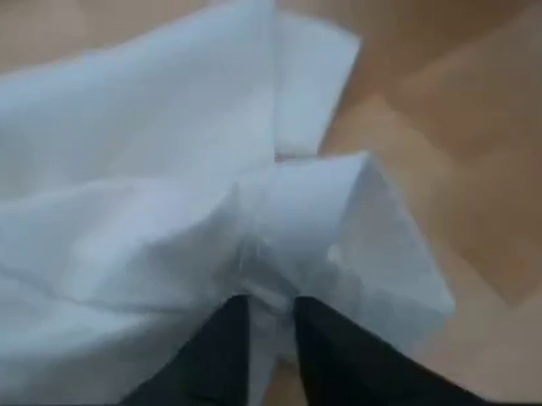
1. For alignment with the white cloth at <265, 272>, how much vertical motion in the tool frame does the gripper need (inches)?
Just 0.4 inches up.
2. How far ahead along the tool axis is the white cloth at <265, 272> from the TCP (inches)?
0.3 inches from the fingertips.
